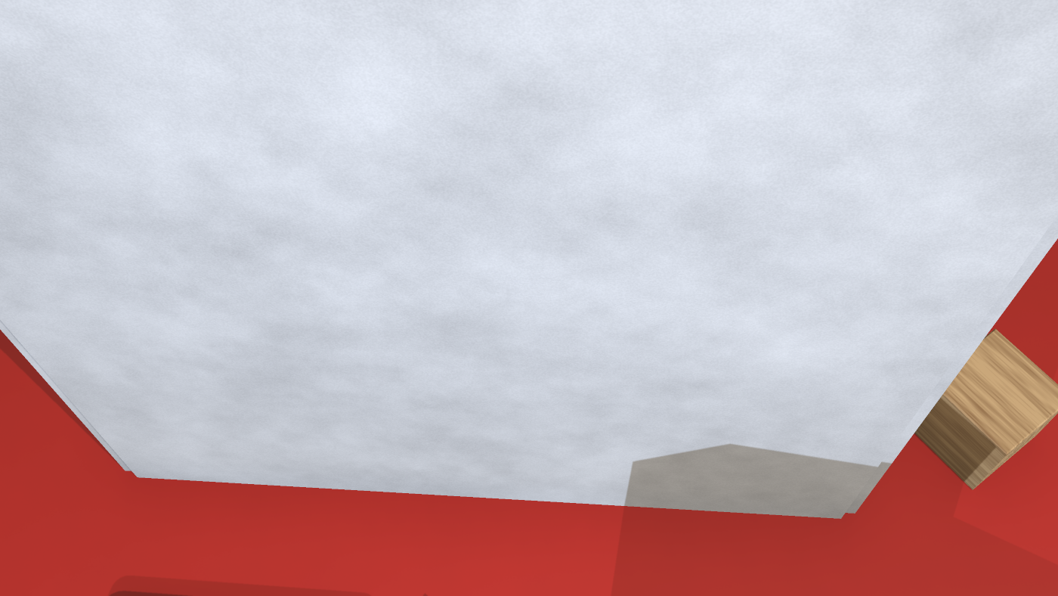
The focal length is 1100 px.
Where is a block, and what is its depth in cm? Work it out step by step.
Position in the image: (989, 410)
Edges: (940, 457), (1033, 362)
Size in the image = √((1033 − 940)² + (457 − 362)²) = 133 px
Physical size ≈ 7.1 cm
Distance from the camera = focal length × physical size / size in the image = 1100 × 7.1 / 133 = 58.7 cm
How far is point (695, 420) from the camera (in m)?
0.50
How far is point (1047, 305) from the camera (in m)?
0.67
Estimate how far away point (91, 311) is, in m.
0.45
